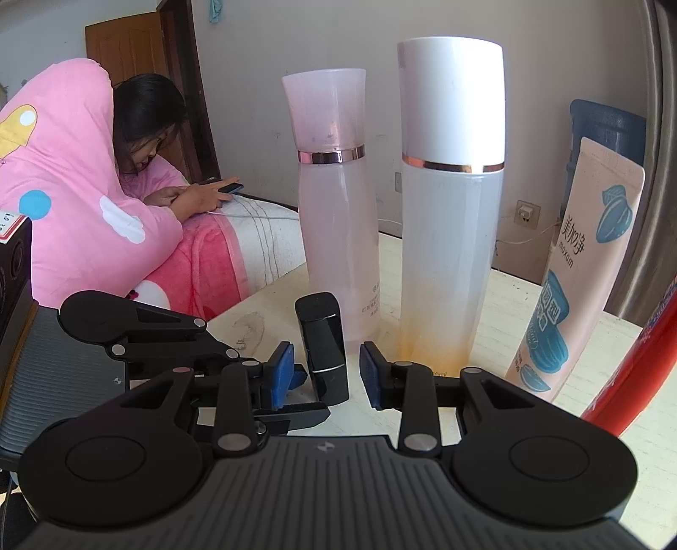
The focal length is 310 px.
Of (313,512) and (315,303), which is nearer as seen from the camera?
(313,512)

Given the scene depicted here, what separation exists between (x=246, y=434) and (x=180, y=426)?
0.058 ft

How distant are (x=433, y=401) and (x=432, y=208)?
68mm

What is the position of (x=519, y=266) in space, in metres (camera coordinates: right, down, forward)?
(0.687, -0.040, 0.992)

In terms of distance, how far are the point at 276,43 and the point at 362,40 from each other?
21.74 inches

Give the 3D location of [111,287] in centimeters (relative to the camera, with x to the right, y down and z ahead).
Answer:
(-32.7, 1.5, 39.3)

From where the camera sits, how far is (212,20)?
143.3cm

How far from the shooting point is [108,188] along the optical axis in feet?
1.320

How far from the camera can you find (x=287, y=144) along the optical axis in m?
1.640

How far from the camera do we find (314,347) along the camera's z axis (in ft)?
0.446

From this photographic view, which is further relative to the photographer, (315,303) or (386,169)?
(386,169)

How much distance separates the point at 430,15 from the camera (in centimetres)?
77.8

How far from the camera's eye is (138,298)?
49.2 centimetres

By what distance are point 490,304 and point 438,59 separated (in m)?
0.204

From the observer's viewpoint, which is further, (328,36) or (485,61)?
(328,36)

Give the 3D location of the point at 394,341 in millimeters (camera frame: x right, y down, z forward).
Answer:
(46, 45, 215)

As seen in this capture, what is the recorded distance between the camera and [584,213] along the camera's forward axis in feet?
0.287

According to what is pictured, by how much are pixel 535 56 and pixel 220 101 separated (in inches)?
75.71

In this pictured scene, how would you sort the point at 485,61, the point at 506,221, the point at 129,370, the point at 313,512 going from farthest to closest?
the point at 506,221, the point at 129,370, the point at 485,61, the point at 313,512

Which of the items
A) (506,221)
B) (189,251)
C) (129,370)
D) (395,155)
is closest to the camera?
(129,370)

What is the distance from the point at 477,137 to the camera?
89mm

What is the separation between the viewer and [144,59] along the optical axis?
79.46 inches
